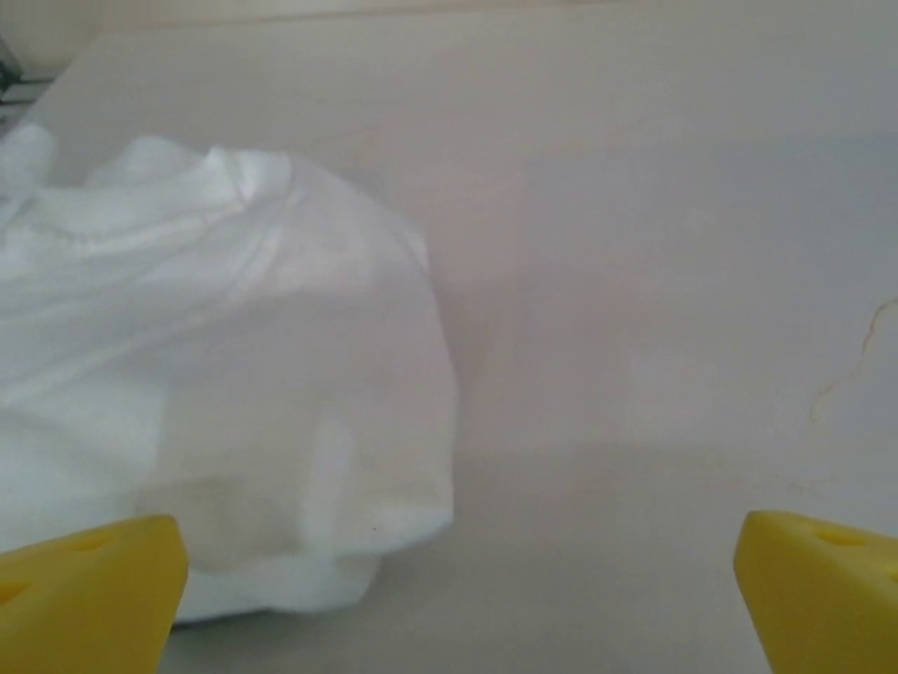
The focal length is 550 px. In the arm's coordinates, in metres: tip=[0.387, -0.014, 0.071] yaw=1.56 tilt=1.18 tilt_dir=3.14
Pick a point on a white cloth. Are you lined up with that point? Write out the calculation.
White cloth: at (226, 357)
Spot straight below the gripper: (465, 628)
Gap right in the image ≈ -0.056 m
Gap up in the image ≈ 0.048 m
Image right, in the arm's axes = (cos(yaw), sin(yaw)) = (cos(1.56), sin(1.56)) = (0.011, 1.000)
Image up, in the arm's axes = (-sin(yaw), cos(yaw)) = (-1.000, 0.011)
Move = gap right × image right + gap up × image up = -0.056 × (0.011, 1.000) + 0.048 × (-1.000, 0.011) = (-0.049, -0.055) m
Goal = tip + move = (0.387, -0.014) + (-0.049, -0.055) = (0.338, -0.069) m
Length of the move = √((-0.049)² + (-0.055)²) = 0.074 m
Lined up (within 0.02 m)? 0.074 ≥ 0.02, so no
